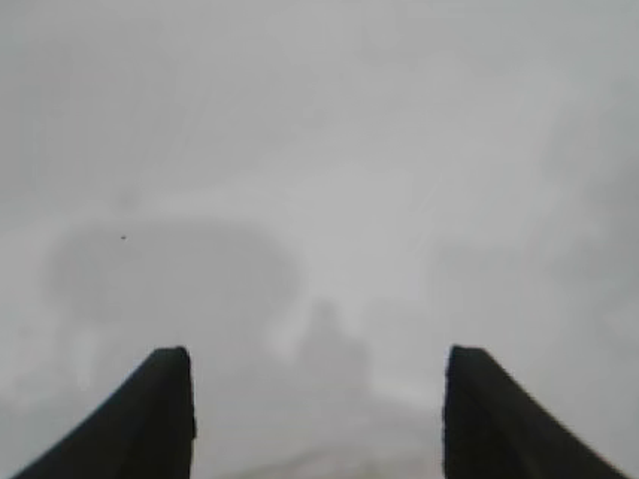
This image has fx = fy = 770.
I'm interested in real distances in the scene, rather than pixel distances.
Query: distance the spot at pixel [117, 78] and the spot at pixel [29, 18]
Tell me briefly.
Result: About 4 cm, straight-line.
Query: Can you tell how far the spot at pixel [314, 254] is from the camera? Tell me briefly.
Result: About 28 cm.
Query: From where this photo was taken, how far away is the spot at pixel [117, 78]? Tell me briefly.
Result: 30 cm from the camera.
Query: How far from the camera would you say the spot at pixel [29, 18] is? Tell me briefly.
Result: Roughly 30 cm from the viewpoint.
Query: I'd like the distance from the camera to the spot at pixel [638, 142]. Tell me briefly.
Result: Roughly 29 cm.
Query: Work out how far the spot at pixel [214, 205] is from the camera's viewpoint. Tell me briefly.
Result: It's about 28 cm away.
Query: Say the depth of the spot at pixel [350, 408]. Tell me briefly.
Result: About 27 cm from the camera.
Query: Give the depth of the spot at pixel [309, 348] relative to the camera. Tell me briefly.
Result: 28 cm, roughly.
